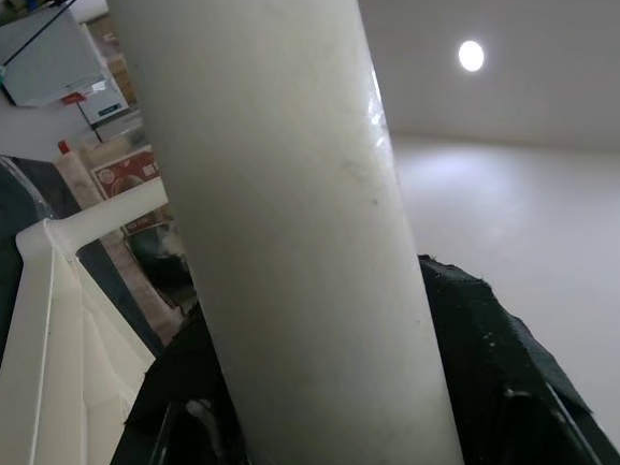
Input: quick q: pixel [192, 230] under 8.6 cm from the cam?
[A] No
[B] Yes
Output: B
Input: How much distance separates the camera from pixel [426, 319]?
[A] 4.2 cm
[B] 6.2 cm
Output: B
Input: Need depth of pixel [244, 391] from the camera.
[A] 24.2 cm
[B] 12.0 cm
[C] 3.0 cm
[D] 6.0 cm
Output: D
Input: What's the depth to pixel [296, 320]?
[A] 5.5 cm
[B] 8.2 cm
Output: A
